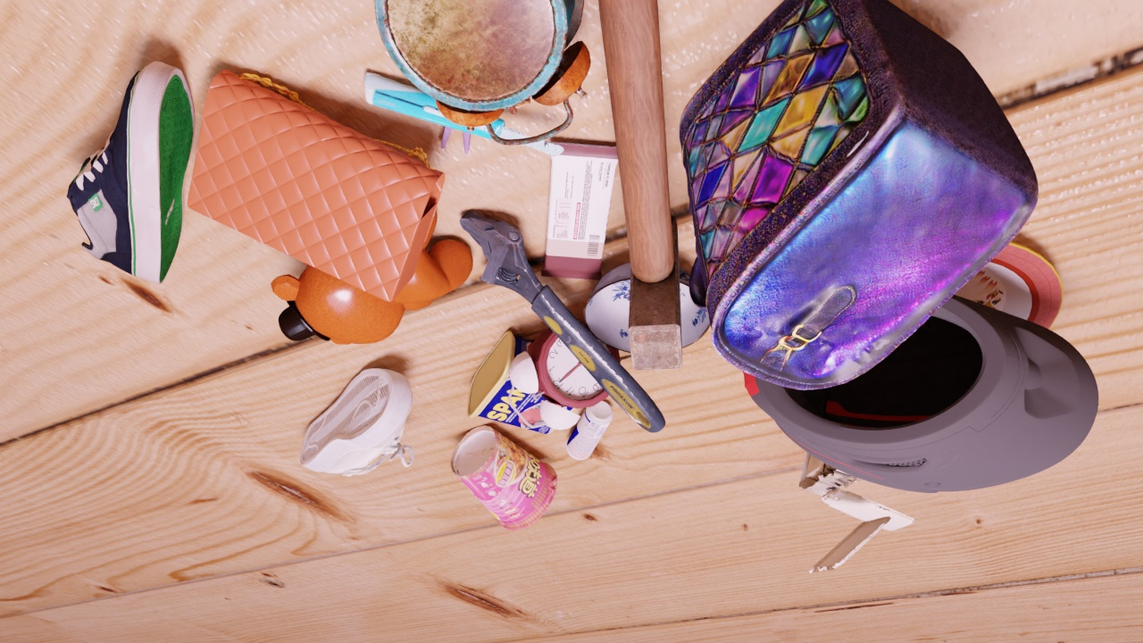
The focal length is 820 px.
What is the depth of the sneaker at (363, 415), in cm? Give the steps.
Edges: (300, 454), (413, 454)
Actual size parallel to the image plane ~ 12.8 cm
Size in the image = 413 - 300 = 113 px
Depth = focal length * actual size / size in the image = 820 * 12.8 / 113 = 92.9 cm
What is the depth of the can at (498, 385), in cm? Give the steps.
Edges: (510, 330), (511, 426)
Actual size parallel to the image plane ~ 10.1 cm
Size in the image = sqrt((511 - 510)**2 + (426 - 330)**2) = 96 px
Depth = focal length * actual size / size in the image = 820 * 10.1 / 96 = 86.3 cm
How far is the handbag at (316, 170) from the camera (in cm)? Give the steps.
Edges: (199, 133), (426, 242)
Actual size parallel to the image plane ~ 19.0 cm
Size in the image = sqrt((426 - 199)**2 + (242 - 133)**2) = 252 px
Depth = focal length * actual size / size in the image = 820 * 19.0 / 252 = 61.8 cm
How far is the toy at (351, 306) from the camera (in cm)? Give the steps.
Edges: (279, 318), (469, 275)
Actual size parallel to the image plane ~ 17.0 cm
Size in the image = sqrt((469 - 279)**2 + (318 - 275)**2) = 195 px
Depth = focal length * actual size / size in the image = 820 * 17.0 / 195 = 71.5 cm
